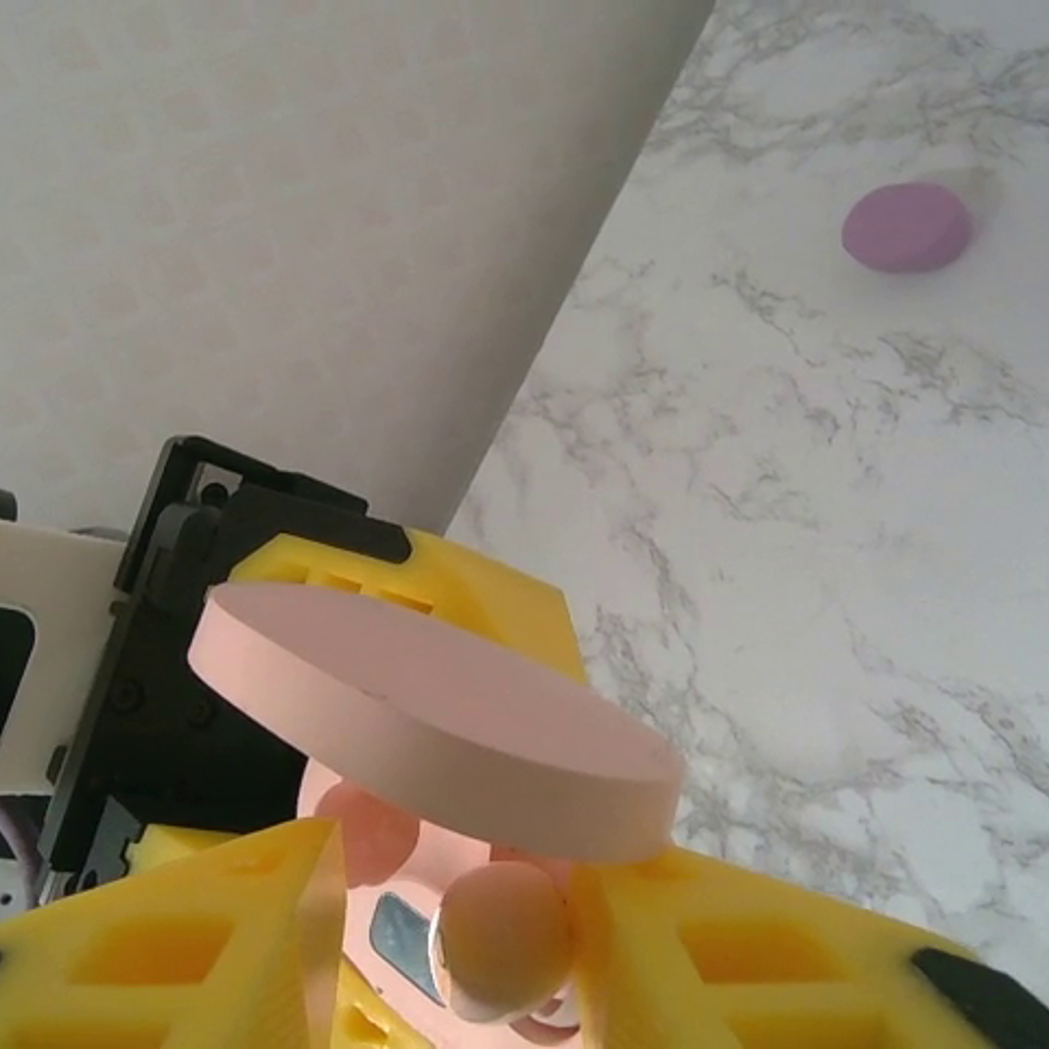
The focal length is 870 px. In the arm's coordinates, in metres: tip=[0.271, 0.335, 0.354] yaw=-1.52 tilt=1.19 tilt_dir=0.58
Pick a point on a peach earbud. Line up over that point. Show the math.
Peach earbud: pixel (501, 927)
Going straight down, the gripper lands at: (458, 858)
Error right in the image ≈ 0.010 m
Error up in the image ≈ -0.007 m
Image right, in the arm's axes = (cos(yaw), sin(yaw)) = (cos(-1.52), sin(-1.52)) = (0.051, -0.999)
Image up, in the arm's axes = (-sin(yaw), cos(yaw)) = (0.999, 0.051)
Move = error right · image right + error up · image up = 0.010 · (0.051, -0.999) + (-0.007) · (0.999, 0.051) = (-0.006, -0.010) m
New position = tip + move = (0.271, 0.335) + (-0.006, -0.010) = (0.265, 0.325) m
Distance to move = √((-0.006)² + (-0.010)²) = 0.012 m
Already lined up (within 0.02 m)? 0.012 < 0.02, so yes
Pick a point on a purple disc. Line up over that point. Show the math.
Purple disc: pixel (908, 228)
Going straight down, the gripper lands at: (458, 858)
Error right in the image ≈ -0.027 m, after correcting for the viewing angle (in raw pixels, the point is right of the landing spot)
Error up in the image ≈ 0.322 m
Image right, in the arm's axes = (cos(yaw), sin(yaw)) = (cos(-1.52), sin(-1.52)) = (0.051, -0.999)
Image up, in the arm's axes = (-sin(yaw), cos(yaw)) = (0.999, 0.051)
Move = error right · image right + error up · image up = -0.027 · (0.051, -0.999) + 0.322 · (0.999, 0.051) = (0.320, 0.043) m
New position = tip + move = (0.271, 0.335) + (0.320, 0.043) = (0.591, 0.378) m
Distance to move = √(0.320² + 0.043²) = 0.323 m
Already lined up (within 0.02 m)? 0.323 ≥ 0.02, so no
